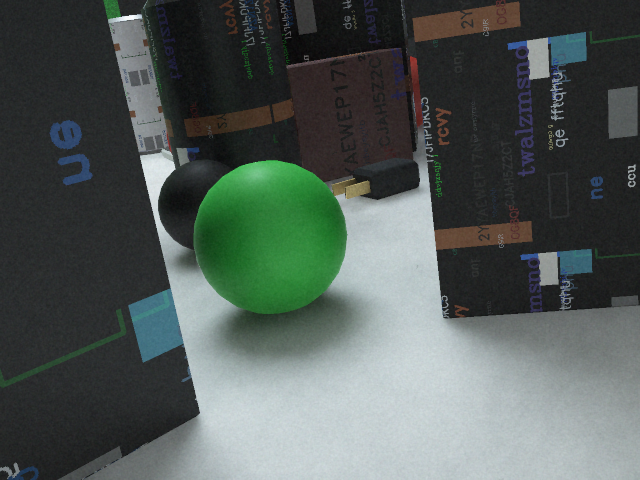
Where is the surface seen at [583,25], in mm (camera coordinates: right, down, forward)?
(68, -56, 169)

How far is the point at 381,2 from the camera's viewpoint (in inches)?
17.25

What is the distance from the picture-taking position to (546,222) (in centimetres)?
18.7

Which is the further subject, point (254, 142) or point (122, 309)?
point (254, 142)

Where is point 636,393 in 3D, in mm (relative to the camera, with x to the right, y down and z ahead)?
(73, 35, 150)

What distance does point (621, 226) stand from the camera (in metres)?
0.184

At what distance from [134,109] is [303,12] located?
0.872 feet

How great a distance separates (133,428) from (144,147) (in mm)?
538

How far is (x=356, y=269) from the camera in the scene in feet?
0.838

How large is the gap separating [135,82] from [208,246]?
1.592 ft

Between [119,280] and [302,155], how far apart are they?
0.265 metres

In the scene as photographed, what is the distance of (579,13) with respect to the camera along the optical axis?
0.552ft

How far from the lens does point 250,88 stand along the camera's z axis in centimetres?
32.7

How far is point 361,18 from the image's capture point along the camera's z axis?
44.3 centimetres

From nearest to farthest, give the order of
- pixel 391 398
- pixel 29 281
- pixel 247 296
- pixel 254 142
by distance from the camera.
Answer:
pixel 29 281 < pixel 391 398 < pixel 247 296 < pixel 254 142

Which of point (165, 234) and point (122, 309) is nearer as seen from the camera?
point (122, 309)

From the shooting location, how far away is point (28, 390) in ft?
0.455
